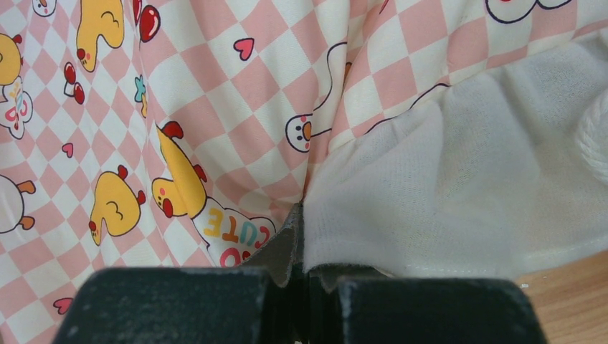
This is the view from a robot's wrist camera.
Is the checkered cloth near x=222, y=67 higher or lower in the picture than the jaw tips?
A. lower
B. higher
B
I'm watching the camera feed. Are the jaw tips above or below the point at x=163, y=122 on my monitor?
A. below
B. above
A
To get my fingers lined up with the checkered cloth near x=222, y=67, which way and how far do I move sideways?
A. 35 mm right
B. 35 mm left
B
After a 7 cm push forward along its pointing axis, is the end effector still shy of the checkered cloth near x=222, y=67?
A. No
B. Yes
A
